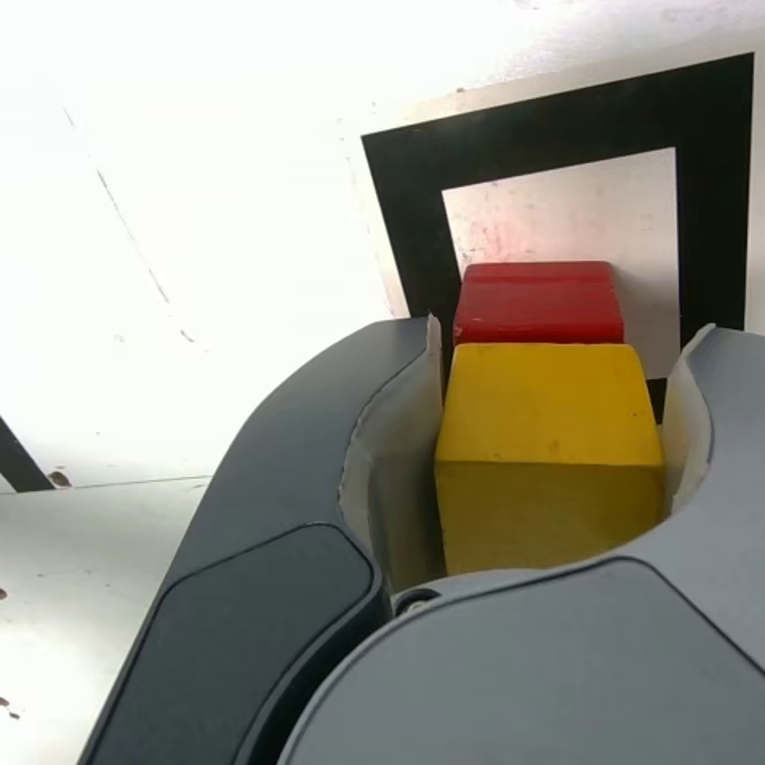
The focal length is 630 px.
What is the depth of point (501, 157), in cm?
16.5
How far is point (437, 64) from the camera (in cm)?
15.4
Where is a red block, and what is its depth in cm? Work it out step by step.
Pixel: (512, 301)
Endpoints: (458, 304), (618, 302)
Apparent size = sqrt((618 - 458)^2 + (304 - 302)^2) = 160 px
Actual size: about 4.0 cm
Distance = focal length * actual size / apparent size = 630 * 4.0 / 160 = 15.8 cm
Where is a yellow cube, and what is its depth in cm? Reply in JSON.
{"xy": [548, 448], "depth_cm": 11.0}
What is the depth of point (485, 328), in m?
0.148
